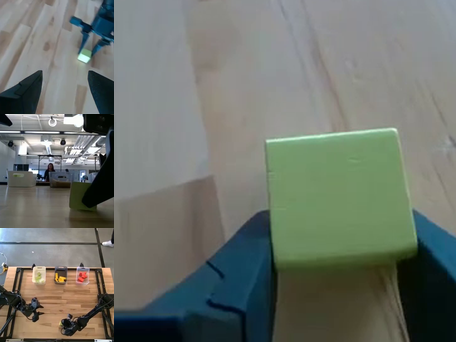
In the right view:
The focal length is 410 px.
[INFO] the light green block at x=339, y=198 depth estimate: 9 cm
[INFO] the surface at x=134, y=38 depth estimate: 15 cm
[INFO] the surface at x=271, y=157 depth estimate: 9 cm
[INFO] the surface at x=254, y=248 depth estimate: 8 cm
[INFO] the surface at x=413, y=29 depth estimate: 14 cm
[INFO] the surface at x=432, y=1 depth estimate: 14 cm
